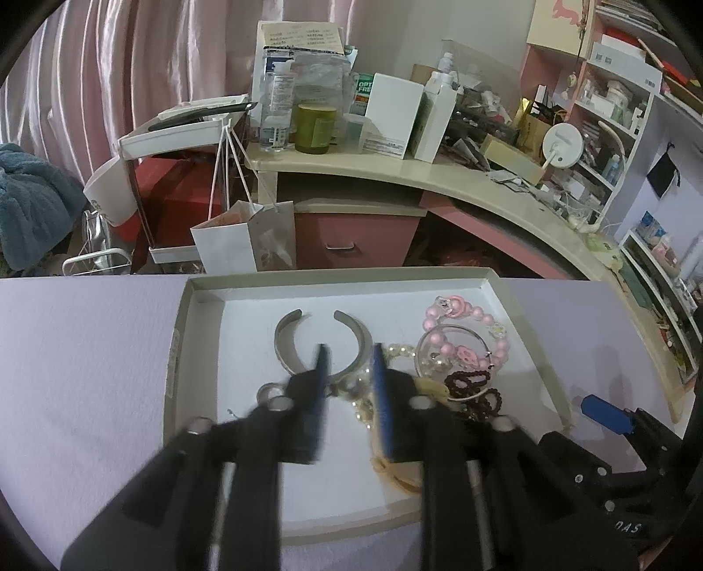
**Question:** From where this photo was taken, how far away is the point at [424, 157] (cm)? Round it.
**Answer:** 58 centimeters.

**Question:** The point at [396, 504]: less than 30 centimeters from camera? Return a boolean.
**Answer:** True

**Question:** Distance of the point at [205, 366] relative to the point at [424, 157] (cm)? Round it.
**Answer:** 62 centimeters.

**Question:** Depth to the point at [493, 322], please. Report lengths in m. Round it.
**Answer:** 0.24 meters.

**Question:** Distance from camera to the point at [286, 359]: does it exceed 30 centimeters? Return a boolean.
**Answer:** False

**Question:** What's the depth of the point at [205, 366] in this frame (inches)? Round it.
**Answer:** 7 inches.

